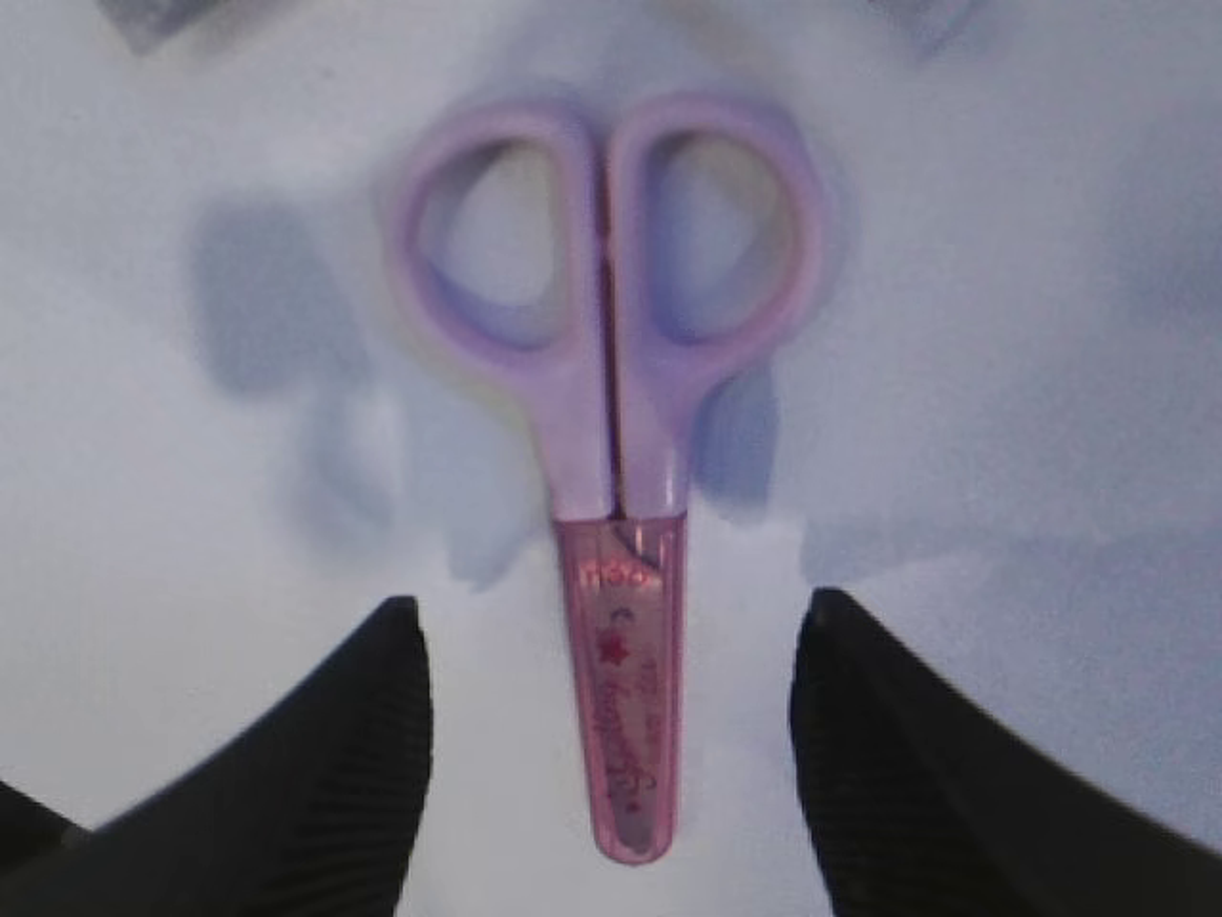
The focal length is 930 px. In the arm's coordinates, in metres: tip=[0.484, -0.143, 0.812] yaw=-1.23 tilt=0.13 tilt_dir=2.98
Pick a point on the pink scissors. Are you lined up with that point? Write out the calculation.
Pink scissors: pixel (613, 390)
Going straight down, the gripper lands at: (610, 558)
Offset right in the image: about 0.000 m
Offset up in the image: about 0.023 m
Image right, in the arm's axes = (cos(yaw), sin(yaw)) = (cos(-1.23), sin(-1.23)) = (0.334, -0.942)
Image up, in the arm's axes = (-sin(yaw), cos(yaw)) = (0.942, 0.334)
Move = offset right * image right + offset up * image up = 0.000 * (0.334, -0.942) + 0.023 * (0.942, 0.334) = (0.022, 0.008) m
Target = tip + move = (0.484, -0.143) + (0.022, 0.008) = (0.506, -0.135) m
Distance to move = sqrt(0.022^2 + 0.008^2) = 0.023 m
Lined up (within 0.02 m)? 0.023 >= 0.02, so no
